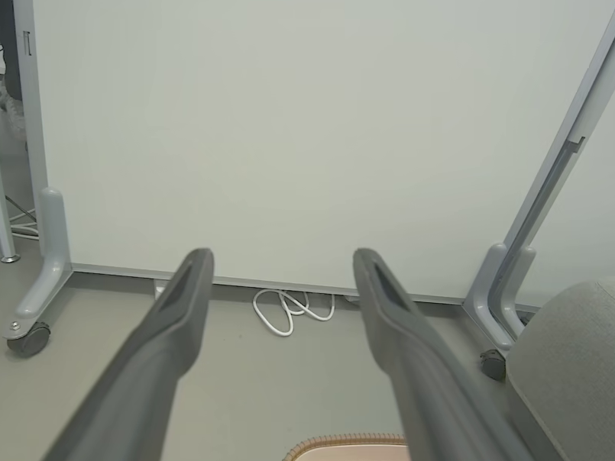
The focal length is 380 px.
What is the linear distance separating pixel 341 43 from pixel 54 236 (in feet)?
2.141

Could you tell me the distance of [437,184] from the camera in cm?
78.2

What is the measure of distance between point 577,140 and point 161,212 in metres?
0.858

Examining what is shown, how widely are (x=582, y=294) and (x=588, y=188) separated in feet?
1.203

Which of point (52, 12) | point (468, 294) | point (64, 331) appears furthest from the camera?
point (468, 294)

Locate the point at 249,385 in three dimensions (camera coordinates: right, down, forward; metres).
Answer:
(-0.107, 0.287, 0.686)

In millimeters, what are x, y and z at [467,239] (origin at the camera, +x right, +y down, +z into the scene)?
(363, 20, 860)

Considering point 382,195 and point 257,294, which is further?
point 257,294

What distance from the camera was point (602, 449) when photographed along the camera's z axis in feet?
1.563

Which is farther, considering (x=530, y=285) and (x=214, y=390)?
(x=530, y=285)

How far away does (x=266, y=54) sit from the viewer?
24.64 inches

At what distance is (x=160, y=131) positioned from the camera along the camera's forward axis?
2.176ft

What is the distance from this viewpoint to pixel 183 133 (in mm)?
671

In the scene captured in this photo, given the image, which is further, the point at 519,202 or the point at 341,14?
the point at 519,202

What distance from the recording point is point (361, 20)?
2.033 ft

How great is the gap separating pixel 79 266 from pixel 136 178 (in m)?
0.251

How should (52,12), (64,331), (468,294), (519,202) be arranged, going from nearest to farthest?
(52,12) < (64,331) < (519,202) < (468,294)

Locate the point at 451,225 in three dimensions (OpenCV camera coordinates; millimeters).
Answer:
(319, -11, 835)

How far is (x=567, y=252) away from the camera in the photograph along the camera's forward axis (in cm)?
91.5

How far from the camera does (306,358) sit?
2.539 feet

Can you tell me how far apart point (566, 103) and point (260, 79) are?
1.941 ft

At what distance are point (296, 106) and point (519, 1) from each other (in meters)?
0.417

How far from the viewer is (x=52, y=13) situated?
1.831ft
